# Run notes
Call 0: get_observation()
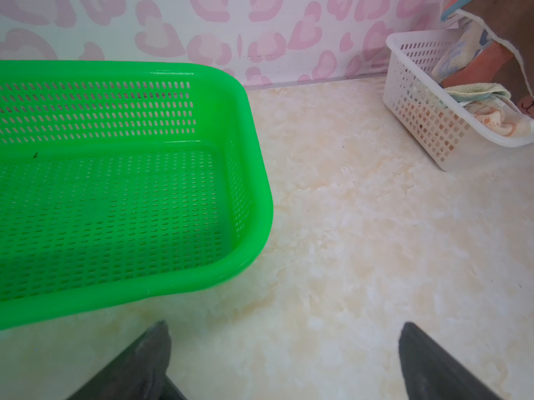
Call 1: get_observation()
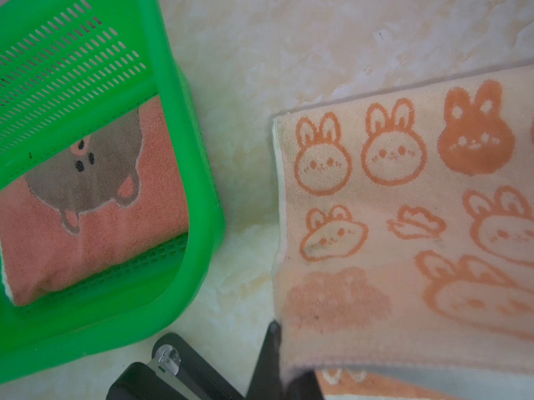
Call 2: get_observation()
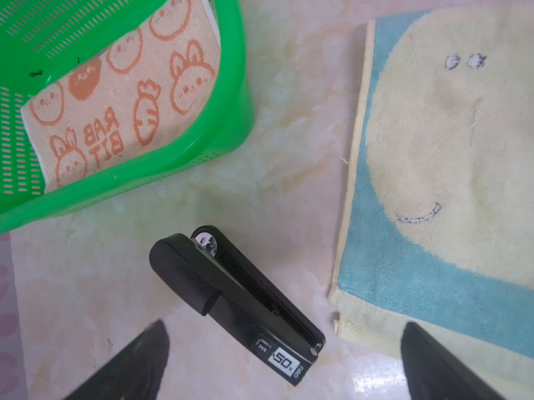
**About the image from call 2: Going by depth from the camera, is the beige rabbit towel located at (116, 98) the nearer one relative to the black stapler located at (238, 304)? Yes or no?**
No.

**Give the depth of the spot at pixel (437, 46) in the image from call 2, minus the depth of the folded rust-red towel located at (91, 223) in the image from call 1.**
-3.3 in.

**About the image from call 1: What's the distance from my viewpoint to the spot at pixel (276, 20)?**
9.5 in.

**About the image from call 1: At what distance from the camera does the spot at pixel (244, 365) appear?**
8.7 in.

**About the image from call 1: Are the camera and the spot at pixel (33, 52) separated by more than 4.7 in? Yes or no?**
Yes.

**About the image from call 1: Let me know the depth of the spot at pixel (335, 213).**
7.9 in.

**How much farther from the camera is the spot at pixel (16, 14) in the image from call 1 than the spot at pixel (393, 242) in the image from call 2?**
1.2 in.

